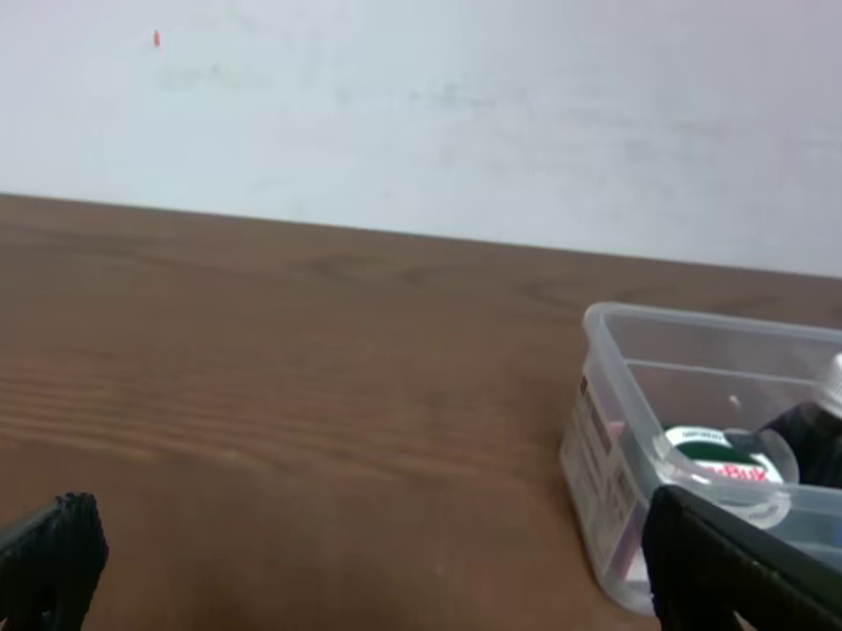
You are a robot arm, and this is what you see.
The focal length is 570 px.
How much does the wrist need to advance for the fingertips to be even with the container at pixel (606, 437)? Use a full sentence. In the pointing direction, the distance still to close between the jaws and the container at pixel (606, 437) is 14.7 cm.
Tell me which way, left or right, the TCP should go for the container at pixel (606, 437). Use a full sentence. Aligning the TCP with the container at pixel (606, 437) requires a shift to the right.
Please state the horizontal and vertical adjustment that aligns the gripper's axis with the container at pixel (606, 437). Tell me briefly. Move 11.7 cm to the right and 9.9 cm down.
